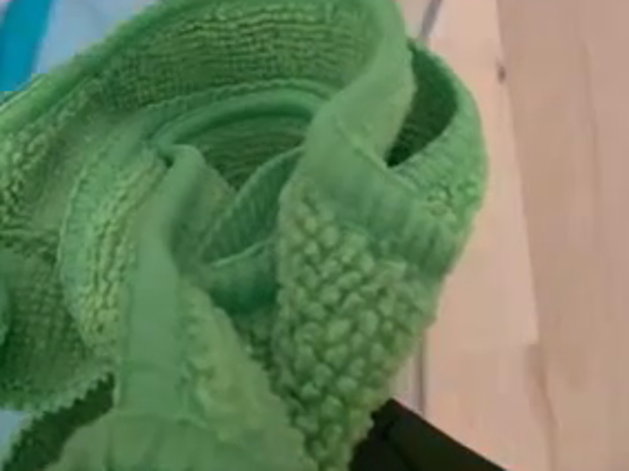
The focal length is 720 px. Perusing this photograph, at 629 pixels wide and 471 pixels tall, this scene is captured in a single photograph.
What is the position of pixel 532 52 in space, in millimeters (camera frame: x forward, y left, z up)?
(253, -70, 61)

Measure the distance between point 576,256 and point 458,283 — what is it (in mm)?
41

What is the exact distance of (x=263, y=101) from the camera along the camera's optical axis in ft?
0.369

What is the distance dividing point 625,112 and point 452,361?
0.101 meters

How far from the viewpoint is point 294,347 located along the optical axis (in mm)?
77

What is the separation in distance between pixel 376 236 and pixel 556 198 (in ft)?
0.641

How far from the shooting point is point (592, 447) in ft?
0.886

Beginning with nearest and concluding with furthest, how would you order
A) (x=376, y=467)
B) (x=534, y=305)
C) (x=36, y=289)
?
(x=376, y=467)
(x=36, y=289)
(x=534, y=305)

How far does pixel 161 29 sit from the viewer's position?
110 mm

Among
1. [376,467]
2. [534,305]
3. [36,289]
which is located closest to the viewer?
[376,467]

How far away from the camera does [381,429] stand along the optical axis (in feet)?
0.241

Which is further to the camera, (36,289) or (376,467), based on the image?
(36,289)

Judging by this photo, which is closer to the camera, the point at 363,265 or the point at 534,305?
the point at 363,265

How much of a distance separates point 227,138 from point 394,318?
0.150 ft

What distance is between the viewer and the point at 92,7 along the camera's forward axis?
189 mm

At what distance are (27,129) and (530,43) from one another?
0.627 feet

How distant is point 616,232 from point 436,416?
0.286 ft

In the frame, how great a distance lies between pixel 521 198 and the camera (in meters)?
0.257

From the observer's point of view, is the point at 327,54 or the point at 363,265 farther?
the point at 327,54

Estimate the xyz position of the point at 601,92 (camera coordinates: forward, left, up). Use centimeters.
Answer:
(25.9, -9.3, 4.8)

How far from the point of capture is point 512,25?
251mm

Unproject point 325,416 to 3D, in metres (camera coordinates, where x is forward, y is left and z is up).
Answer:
(0.074, -0.001, -0.018)

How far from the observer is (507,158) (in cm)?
25.5
